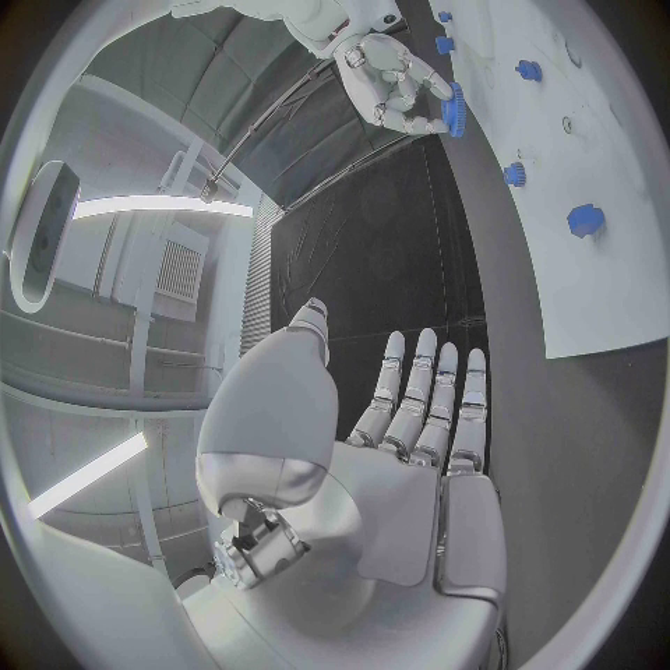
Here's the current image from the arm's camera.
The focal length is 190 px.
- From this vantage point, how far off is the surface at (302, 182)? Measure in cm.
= 124.2
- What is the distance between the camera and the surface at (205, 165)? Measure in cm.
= 180.0
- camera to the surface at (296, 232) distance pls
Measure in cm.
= 126.9
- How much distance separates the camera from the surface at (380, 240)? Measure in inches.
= 33.3
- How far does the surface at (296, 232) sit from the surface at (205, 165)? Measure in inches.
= 78.5
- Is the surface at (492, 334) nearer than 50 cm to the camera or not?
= Yes
